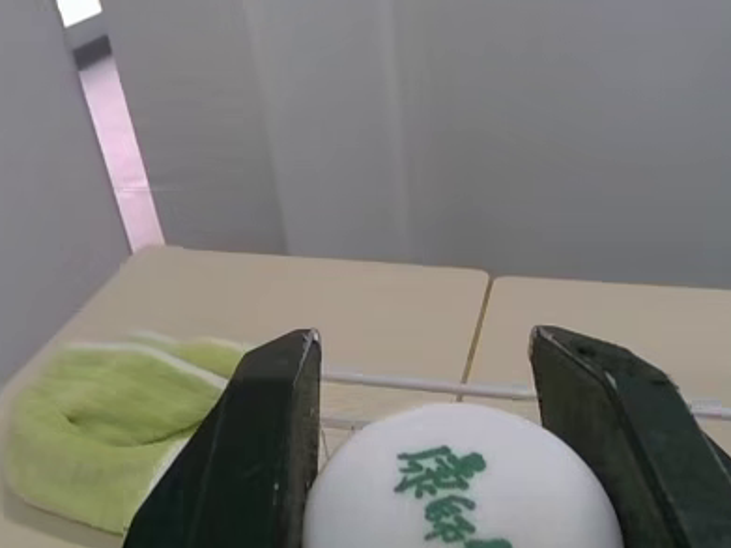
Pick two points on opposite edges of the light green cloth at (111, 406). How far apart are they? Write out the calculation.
Actual span ≈ 13.5 cm
Endpoints: (40, 508), (157, 341)
Span in the image = sqrt((157 - 40)^2 + (508 - 341)^2) = 204 px
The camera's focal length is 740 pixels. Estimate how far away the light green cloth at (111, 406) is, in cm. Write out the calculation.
Distance from the camera = focal length * actual span / span in the image = 740 * 13.5 / 204 = 49.0 cm
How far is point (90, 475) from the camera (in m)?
0.46
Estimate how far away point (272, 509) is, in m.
0.06
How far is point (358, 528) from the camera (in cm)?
6.9
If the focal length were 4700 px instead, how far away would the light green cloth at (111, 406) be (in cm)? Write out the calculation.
Distance from the camera = focal length * actual span / span in the image = 4700 * 13.5 / 204 = 311.0 cm
